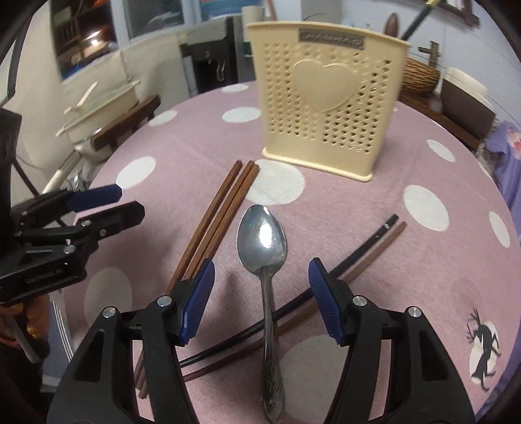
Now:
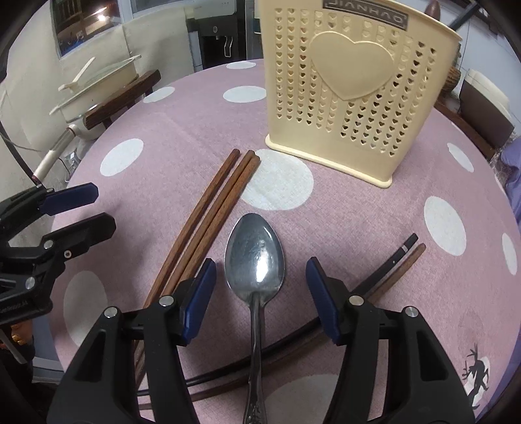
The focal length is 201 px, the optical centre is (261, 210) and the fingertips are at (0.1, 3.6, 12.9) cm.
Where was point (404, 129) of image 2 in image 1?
[374, 129]
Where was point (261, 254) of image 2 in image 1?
[266, 236]
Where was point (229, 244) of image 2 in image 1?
[239, 231]
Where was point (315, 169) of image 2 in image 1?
[305, 171]
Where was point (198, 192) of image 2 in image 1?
[210, 196]
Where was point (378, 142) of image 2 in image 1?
[354, 143]
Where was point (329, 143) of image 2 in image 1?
[314, 150]
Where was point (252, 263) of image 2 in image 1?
[260, 244]
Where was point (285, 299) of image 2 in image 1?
[288, 271]
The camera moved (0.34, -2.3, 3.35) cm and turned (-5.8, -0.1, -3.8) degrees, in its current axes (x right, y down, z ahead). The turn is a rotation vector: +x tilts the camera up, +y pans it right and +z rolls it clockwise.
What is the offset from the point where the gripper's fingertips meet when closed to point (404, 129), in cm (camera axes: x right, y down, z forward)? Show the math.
In image 1: (374, 129)
Lens distortion: too large to triangulate
Estimated depth ≈ 11.0 cm
Right of the camera ≈ 10.6 cm
Down from the camera ≈ -6.0 cm
From the fingertips = (right, down, depth) − fingertips = (10.6, -6.0, 11.0) − (0.1, 3.6, 12.9) = (10.5, -9.6, -1.9) cm
Between the fingers? no
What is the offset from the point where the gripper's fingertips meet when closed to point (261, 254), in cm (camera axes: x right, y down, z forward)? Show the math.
In image 1: (266, 236)
Lens distortion: small
With the camera's turn undone = (266, 236) rotated by (5.8, 0.1, 3.8) degrees = (265, 216)
Parallax in y = 216 − 254 = -38 px
Pixels from centre = 216 − 210 = 6 px
Depth = (focal length × move down − pixels from centre × move ahead) ÷ parallax = (201 × (-2.3) − 6 × 3.35) ÷ (-38) = (-462.3 − 20.1) ÷ (-38) = -482.4 ÷ (-38) = 12.7 cm
Right of the camera = (x − centre x) × depth ÷ focal length = (261 − 261) × 12.7 ÷ 201 = 0.0 cm
Down from the camera = (y − centre y) × depth ÷ focal length = (254 − 210) × 12.7 ÷ 201 = 2.8 cm
From the fingertips = (right, down, depth) − fingertips = (0.0, 2.8, 12.7) − (0.1, 3.6, 12.9) = (-0.1, -0.8, -0.2) cm
Between the fingers? yes
